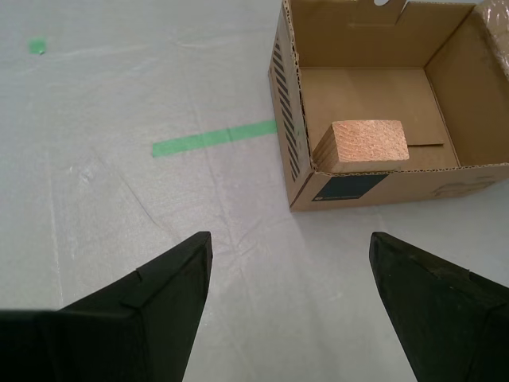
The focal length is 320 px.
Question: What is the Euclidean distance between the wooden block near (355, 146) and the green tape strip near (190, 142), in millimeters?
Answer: 204 millimeters

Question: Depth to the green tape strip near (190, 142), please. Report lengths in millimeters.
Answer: 374 millimeters

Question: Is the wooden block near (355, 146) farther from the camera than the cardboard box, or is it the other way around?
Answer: the cardboard box

